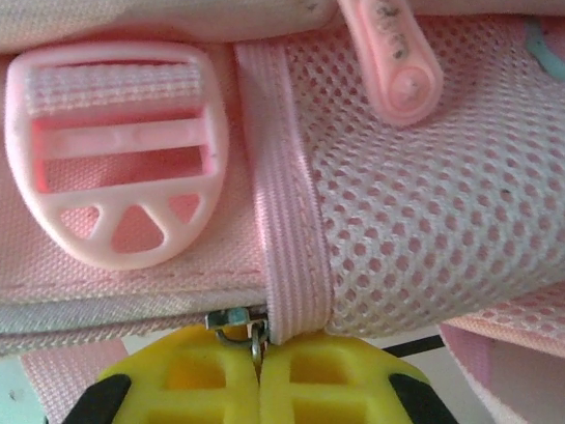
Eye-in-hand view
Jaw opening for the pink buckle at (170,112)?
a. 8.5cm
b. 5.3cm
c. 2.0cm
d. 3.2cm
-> d. 3.2cm
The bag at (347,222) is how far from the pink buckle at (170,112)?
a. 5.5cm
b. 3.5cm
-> b. 3.5cm
